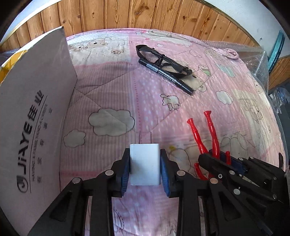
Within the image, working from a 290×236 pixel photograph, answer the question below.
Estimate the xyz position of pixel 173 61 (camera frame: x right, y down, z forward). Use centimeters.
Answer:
(6.2, -13.3, 21.1)

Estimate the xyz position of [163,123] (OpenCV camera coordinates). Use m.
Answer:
(0.028, 0.001, 0.165)

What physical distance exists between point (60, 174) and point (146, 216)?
0.125 metres

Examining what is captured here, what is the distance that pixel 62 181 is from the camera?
10.4 cm

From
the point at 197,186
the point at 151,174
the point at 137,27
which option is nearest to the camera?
the point at 197,186

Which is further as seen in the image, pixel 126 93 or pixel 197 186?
pixel 126 93

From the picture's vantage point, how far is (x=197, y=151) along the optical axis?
0.151 meters

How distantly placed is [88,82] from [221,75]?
376 millimetres

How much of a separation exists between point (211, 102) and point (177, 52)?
0.192 m

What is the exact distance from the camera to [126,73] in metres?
0.205

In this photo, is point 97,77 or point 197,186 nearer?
point 197,186

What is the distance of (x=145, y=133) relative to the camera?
15.3 cm

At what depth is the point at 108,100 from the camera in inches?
6.71

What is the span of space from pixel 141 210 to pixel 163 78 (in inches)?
9.05

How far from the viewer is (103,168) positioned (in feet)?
0.407

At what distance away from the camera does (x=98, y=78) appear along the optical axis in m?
0.190

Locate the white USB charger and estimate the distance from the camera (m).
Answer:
(145,163), 0.103 m

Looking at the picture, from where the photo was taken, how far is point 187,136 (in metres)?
0.160
